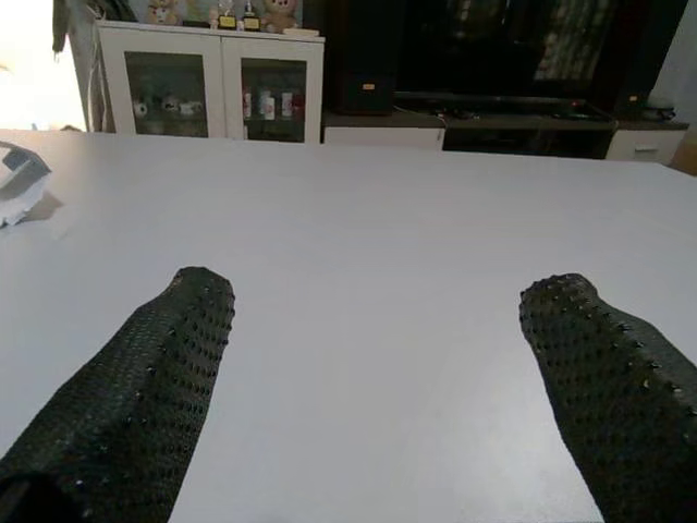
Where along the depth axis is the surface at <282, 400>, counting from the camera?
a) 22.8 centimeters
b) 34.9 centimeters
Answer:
a
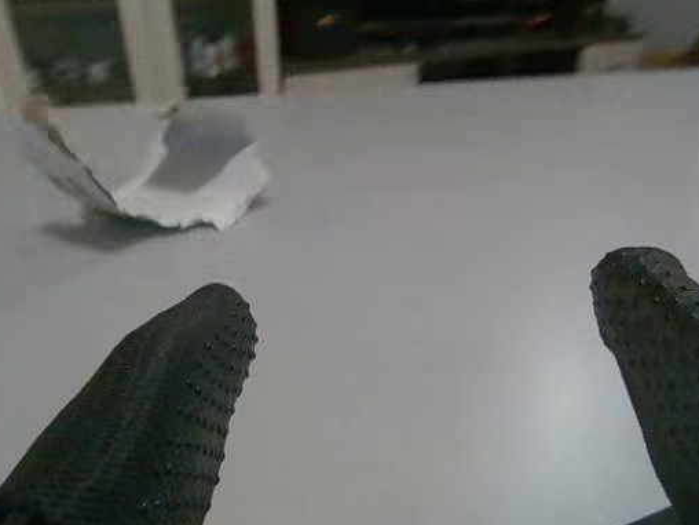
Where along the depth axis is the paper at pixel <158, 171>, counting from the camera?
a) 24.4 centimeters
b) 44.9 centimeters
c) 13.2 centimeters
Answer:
b
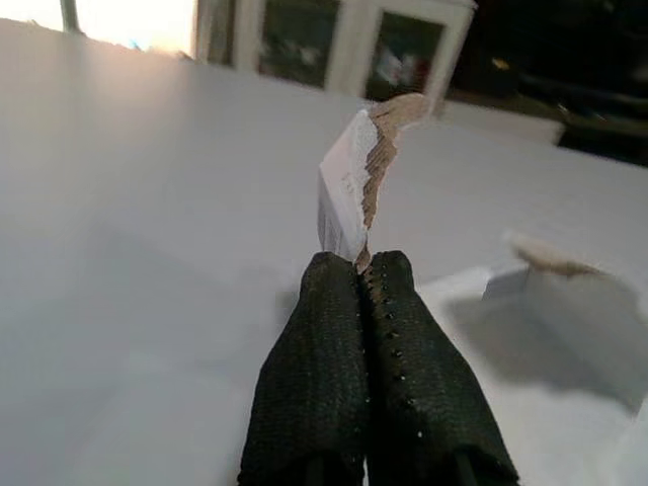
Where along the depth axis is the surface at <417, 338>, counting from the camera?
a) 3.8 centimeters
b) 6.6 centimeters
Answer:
b
